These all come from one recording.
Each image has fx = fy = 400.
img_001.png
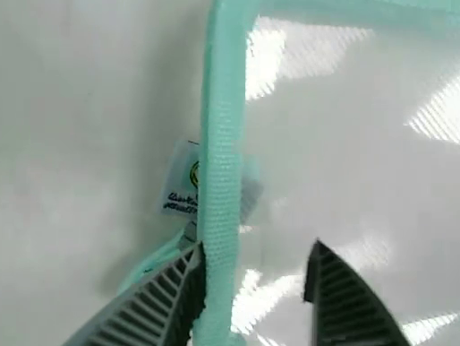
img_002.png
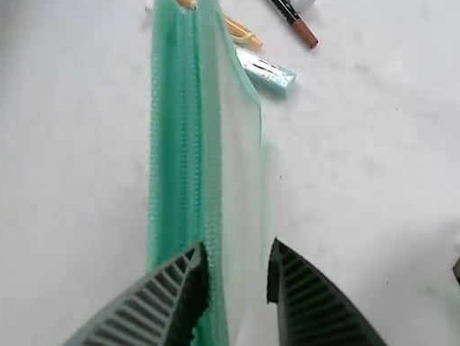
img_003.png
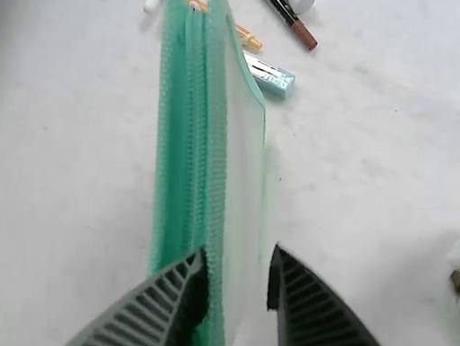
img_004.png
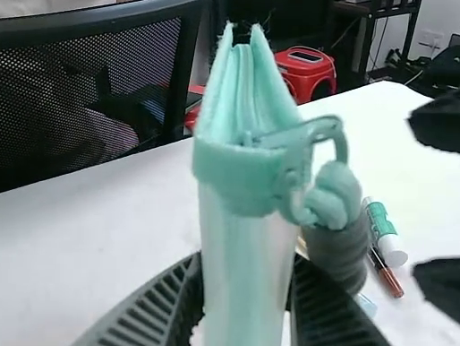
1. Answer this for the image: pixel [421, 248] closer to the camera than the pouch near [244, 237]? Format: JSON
{"value": false}
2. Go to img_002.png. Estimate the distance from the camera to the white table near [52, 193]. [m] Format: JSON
{"value_m": 0.345}
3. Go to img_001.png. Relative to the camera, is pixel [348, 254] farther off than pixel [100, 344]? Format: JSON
{"value": true}
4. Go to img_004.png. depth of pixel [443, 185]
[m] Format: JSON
{"value_m": 0.436}
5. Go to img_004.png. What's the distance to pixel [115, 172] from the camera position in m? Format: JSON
{"value_m": 0.441}
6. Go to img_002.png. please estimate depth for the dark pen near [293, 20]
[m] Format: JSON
{"value_m": 0.317}
